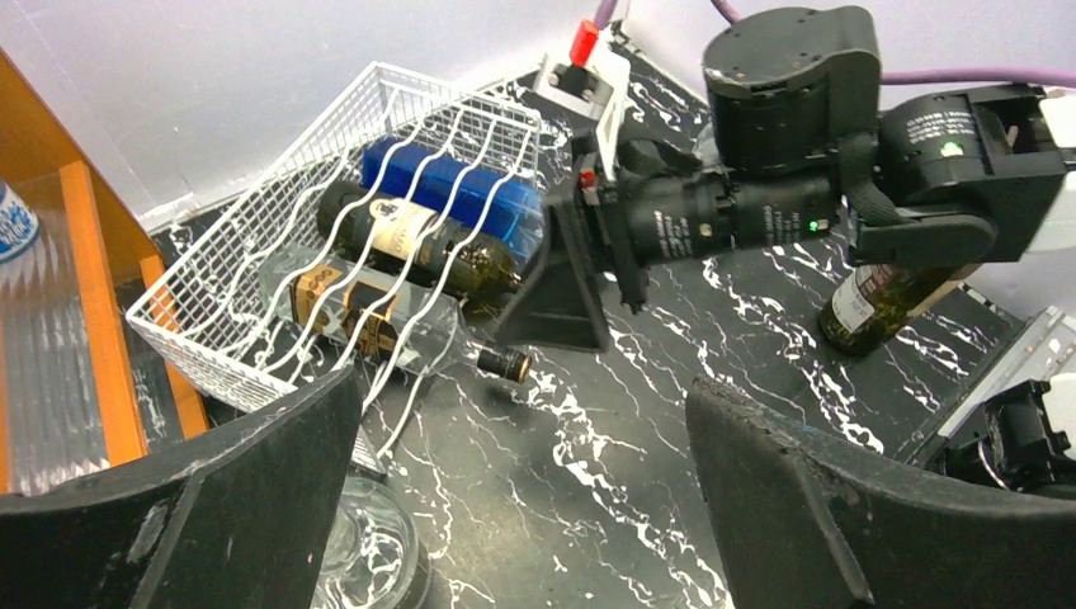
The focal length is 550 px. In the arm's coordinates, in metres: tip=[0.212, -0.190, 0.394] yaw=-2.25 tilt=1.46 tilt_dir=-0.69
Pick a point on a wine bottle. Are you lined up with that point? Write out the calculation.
Wine bottle: pixel (442, 343)
Spot straight below the gripper: (489, 577)
Offset right in the picture ~ -0.058 m
Offset up in the picture ~ 0.217 m
Picture right, in the arm's axes = (cos(yaw), sin(yaw)) = (cos(-2.25), sin(-2.25)) = (-0.628, -0.778)
Picture up, in the arm's axes = (-sin(yaw), cos(yaw)) = (0.778, -0.628)
Move = offset right * picture right + offset up * picture up = -0.058 * (-0.628, -0.778) + 0.217 * (0.778, -0.628) = (0.205, -0.091) m
New position = tip + move = (0.212, -0.190) + (0.205, -0.091) = (0.417, -0.281) m
Distance to move = sqrt(0.205**2 + (-0.091)**2) = 0.224 m
Lined up (within 0.02 m)? 0.224 >= 0.02, so no
